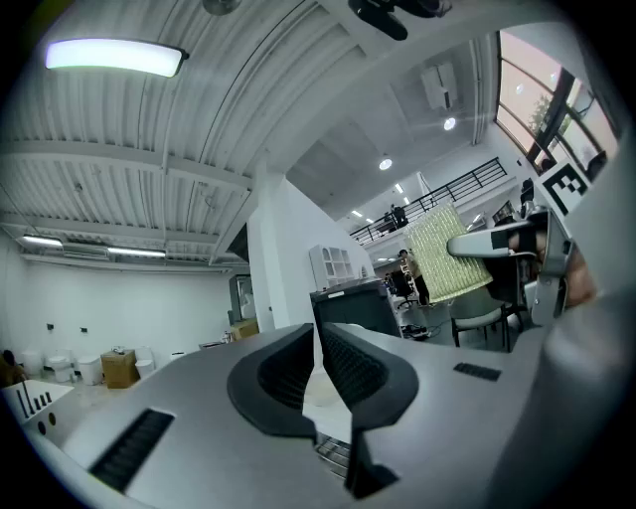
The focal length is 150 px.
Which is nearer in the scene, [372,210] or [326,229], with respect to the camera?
[326,229]

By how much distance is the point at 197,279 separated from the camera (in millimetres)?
3406

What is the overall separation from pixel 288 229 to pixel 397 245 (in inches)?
221.81

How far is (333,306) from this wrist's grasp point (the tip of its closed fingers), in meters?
1.084

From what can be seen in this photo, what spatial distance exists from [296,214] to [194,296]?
3.438m

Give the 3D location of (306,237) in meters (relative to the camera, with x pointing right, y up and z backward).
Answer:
(-0.223, 0.281, -2.946)

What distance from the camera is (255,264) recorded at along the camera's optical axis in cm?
198.0

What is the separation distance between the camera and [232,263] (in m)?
3.657

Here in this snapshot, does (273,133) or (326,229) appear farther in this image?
(326,229)

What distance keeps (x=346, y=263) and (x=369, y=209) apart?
4.154 meters

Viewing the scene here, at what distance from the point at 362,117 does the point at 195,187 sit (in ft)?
12.926

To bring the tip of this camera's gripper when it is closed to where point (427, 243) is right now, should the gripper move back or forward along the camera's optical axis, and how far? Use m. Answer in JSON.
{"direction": "forward", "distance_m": 0.081}

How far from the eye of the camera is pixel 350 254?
3.887 meters

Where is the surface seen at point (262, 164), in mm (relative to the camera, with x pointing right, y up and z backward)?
(-601, 951, -1459)

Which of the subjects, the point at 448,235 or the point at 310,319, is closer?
the point at 448,235

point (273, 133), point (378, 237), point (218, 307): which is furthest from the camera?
point (378, 237)

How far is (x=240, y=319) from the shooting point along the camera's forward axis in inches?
92.32

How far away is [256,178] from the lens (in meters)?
1.526

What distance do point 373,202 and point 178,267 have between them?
23.654 ft

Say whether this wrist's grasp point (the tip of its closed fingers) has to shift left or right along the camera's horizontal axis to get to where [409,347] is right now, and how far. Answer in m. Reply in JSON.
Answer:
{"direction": "right", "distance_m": 0.039}

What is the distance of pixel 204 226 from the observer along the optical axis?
2378 mm

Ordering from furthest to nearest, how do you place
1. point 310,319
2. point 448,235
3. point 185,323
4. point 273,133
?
point 185,323
point 273,133
point 310,319
point 448,235

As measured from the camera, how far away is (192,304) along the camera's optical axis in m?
3.112

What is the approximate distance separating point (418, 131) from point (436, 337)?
5.680 metres

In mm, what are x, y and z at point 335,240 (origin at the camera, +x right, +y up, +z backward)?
(435, 279, -3696)

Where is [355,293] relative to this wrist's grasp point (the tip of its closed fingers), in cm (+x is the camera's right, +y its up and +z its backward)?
(25.7, -24.8, -91.4)

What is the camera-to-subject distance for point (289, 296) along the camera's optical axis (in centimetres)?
104.5
